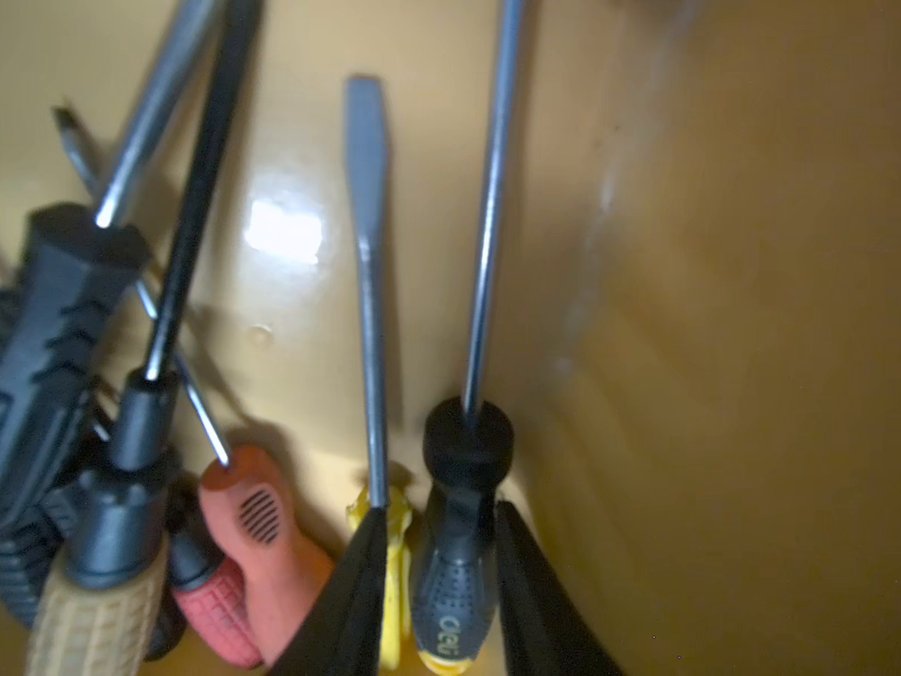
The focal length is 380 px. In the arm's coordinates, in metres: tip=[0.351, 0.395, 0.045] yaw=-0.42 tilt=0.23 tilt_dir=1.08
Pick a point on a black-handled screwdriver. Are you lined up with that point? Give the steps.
Black-handled screwdriver: pixel (464, 439)
Where the gripper would land: (433, 541)
Gap right in the image ≈ 0.007 m
Gap up in the image ≈ 0.026 m
Image right, in the arm's axes = (cos(yaw), sin(yaw)) = (cos(-0.42), sin(-0.42)) = (0.913, -0.408)
Image up, in the arm's axes = (-sin(yaw), cos(yaw)) = (0.408, 0.913)
Move = gap right × image right + gap up × image up = 0.007 × (0.913, -0.408) + 0.026 × (0.408, 0.913) = (0.017, 0.021) m
Goal = tip + move = (0.351, 0.395) + (0.017, 0.021) = (0.368, 0.416) m
Length of the move = √(0.017² + 0.021²) = 0.027 m
Lined up (within 0.02 m)? 0.027 ≥ 0.02, so no
